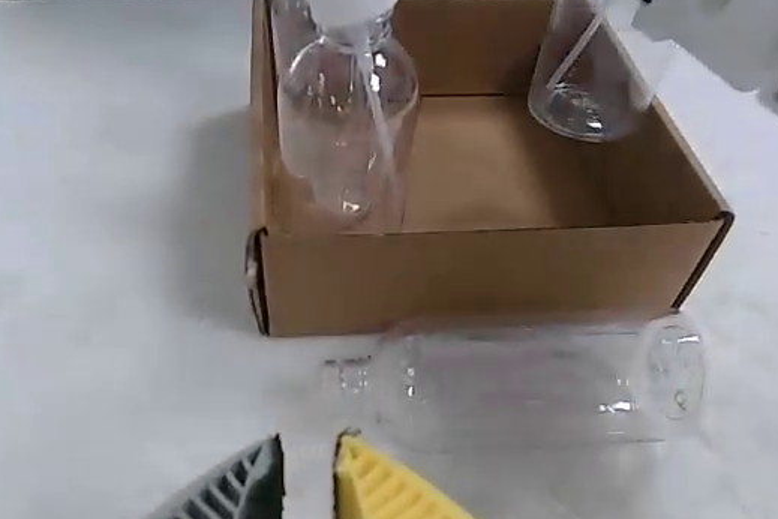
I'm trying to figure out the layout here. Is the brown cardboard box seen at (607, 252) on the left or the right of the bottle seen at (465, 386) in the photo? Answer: Right
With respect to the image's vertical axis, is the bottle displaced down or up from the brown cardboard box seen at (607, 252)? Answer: Down
